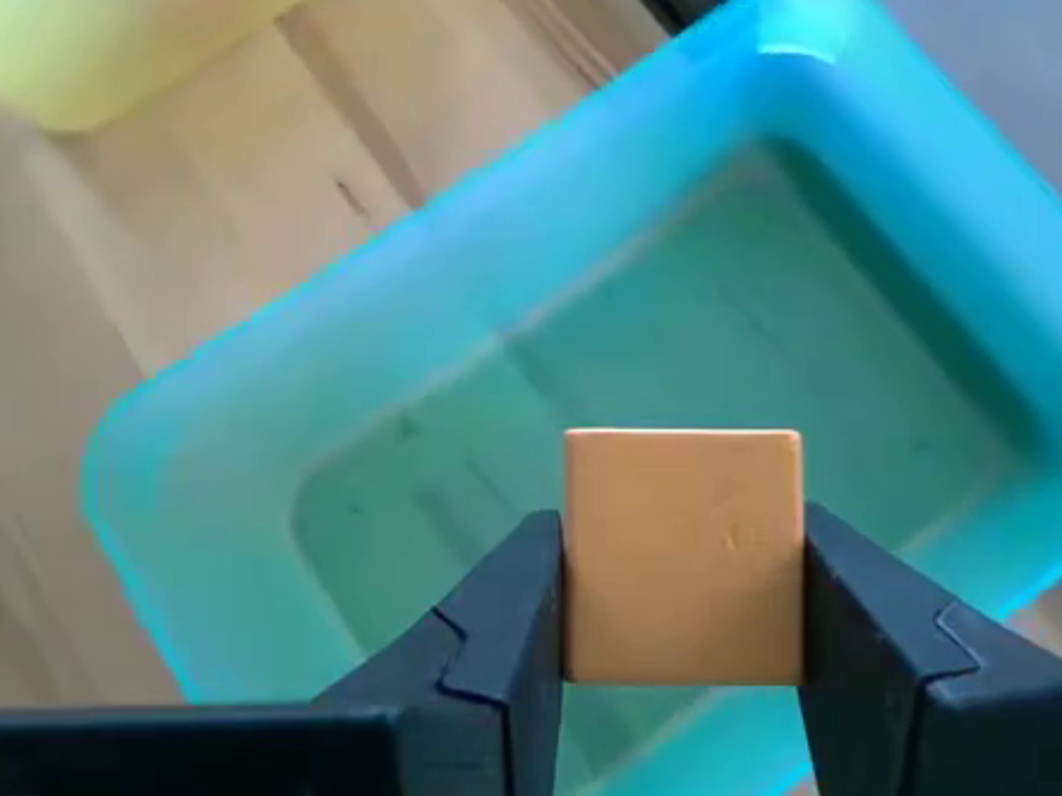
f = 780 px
I'm curious how wide the orange block is. Tell me briefly.
That'd be about 2.8 cm.

how far is it the yellow bin at x=68, y=44 to the teal bin at x=765, y=250
Tell me briefly.
roughly 19.7 cm

Which is at a greater distance from the camera, the teal bin at x=765, y=250 or the orange block? Tell me briefly.
Probably the teal bin.

